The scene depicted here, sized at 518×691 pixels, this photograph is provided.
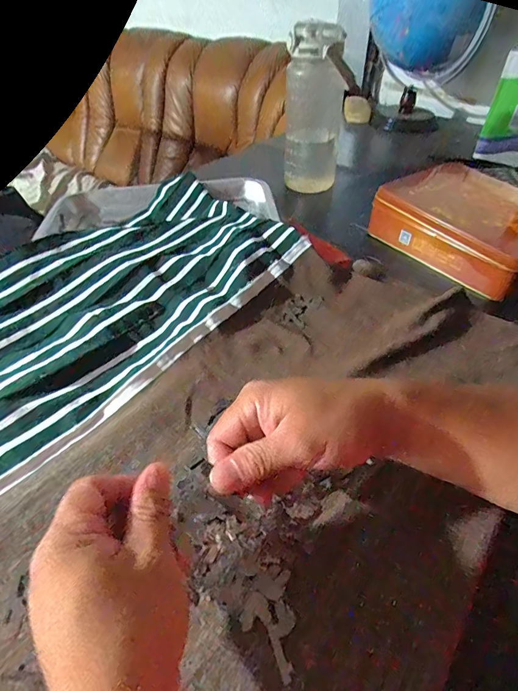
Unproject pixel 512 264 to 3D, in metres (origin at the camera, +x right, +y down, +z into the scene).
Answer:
(0.309, -0.098, 0.479)

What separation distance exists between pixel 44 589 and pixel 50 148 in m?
2.462

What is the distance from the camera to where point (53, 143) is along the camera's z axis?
2.116 meters

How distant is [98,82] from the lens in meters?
1.779

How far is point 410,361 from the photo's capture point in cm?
42.4

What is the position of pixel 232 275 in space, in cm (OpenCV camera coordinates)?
(-3.3, -8.7, 49.2)

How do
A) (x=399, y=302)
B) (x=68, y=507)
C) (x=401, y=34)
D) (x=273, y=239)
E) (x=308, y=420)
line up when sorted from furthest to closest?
1. (x=401, y=34)
2. (x=273, y=239)
3. (x=399, y=302)
4. (x=308, y=420)
5. (x=68, y=507)

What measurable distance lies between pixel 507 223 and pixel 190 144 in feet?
4.698

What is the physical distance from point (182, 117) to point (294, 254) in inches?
54.55

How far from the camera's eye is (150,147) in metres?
1.721

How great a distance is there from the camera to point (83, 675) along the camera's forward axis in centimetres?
16.2

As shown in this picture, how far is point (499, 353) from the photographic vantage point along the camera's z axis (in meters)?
0.431

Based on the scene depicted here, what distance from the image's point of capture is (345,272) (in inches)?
20.93

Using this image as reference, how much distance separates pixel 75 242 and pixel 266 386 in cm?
42.5

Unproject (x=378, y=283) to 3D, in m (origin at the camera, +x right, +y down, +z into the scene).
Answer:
(0.158, -0.081, 0.518)

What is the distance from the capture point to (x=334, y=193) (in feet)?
2.542

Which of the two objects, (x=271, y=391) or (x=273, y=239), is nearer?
(x=271, y=391)

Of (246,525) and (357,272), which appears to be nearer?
(246,525)

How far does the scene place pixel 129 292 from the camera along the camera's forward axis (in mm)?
489

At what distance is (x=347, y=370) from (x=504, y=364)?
0.171 meters

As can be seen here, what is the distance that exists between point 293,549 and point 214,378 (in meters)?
0.181

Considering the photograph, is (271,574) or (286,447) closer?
(286,447)

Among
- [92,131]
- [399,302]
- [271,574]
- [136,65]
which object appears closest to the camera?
[271,574]
